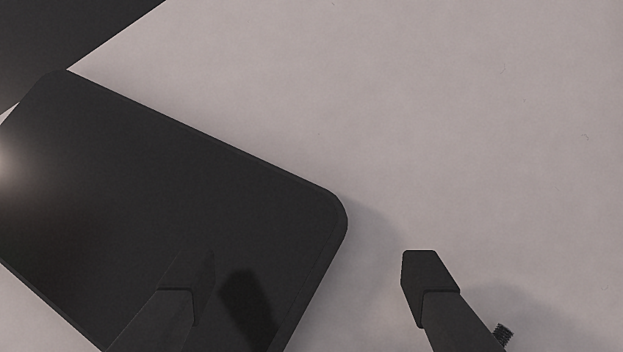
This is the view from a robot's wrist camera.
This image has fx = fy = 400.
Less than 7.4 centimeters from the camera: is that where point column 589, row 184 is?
no
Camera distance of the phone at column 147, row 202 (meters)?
approximately 0.12 meters
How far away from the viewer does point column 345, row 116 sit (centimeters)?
approximately 13 centimeters
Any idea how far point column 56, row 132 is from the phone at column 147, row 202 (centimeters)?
approximately 5 centimeters
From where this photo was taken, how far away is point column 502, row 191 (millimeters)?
approximately 107 millimeters
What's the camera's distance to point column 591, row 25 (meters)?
approximately 0.12 meters
